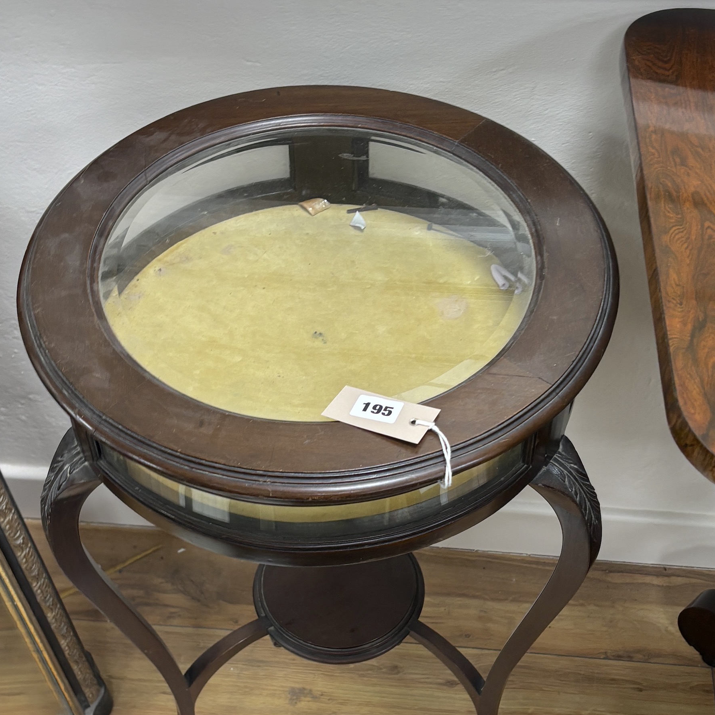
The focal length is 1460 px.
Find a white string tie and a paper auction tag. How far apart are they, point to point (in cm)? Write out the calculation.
White string tie: pixel (443, 446), depth ≈ 129.6 cm
Paper auction tag: pixel (380, 414), depth ≈ 132.6 cm
Difference across the image ≈ 6.2 cm
Depth difference = 132.6 - 129.6 = 3.0 cm
Distance = √(difference across the image² + depth difference²) = √(6.2² + 3.0²) = 6.9 cm
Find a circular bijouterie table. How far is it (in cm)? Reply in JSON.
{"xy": [298, 320], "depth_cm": 144.3}
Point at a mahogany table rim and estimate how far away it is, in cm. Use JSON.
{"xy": [361, 445], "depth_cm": 130.2}
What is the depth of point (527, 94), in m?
1.689
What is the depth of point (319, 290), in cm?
147.8
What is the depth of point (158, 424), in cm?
132.3
